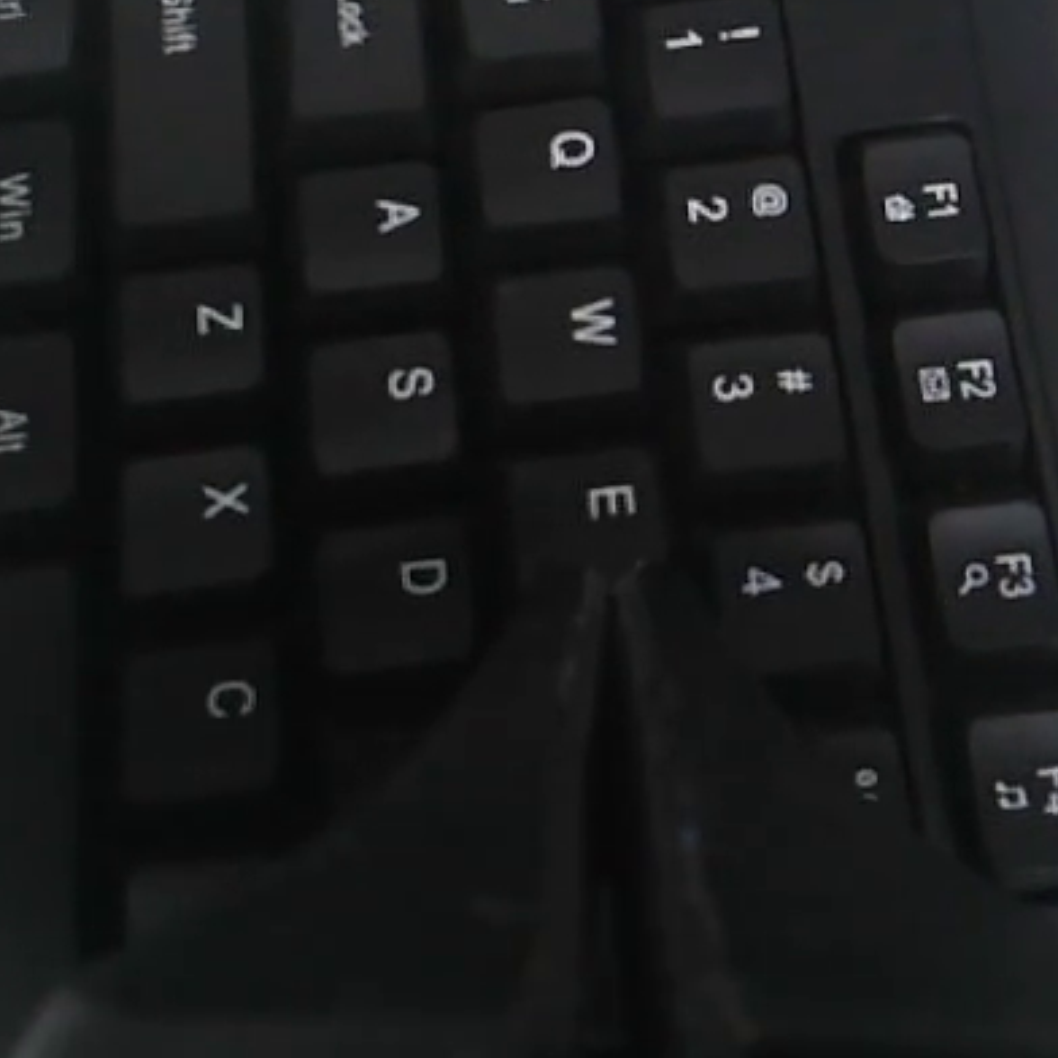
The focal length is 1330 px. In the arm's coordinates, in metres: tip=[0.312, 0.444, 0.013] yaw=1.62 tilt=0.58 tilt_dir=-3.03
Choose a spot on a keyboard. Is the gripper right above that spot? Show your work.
Keyboard: pixel (408, 390)
Where the gripper would land: (608, 732)
Offset right in the image ~ -0.020 m
Offset up in the image ~ 0.033 m
Image right, in the arm's axes = (cos(yaw), sin(yaw)) = (cos(1.62), sin(1.62)) = (-0.049, 0.999)
Image up, in the arm's axes = (-sin(yaw), cos(yaw)) = (-0.999, -0.049)
Move = offset right * image right + offset up * image up = -0.020 * (-0.049, 0.999) + 0.033 * (-0.999, -0.049) = (-0.032, -0.022) m
Target = tip + move = (0.312, 0.444) + (-0.032, -0.022) = (0.280, 0.422) m
Length of the move = sqrt((-0.032)**2 + (-0.022)**2) = 0.039 m
Lined up (within 0.02 m)? 0.039 >= 0.02, so no
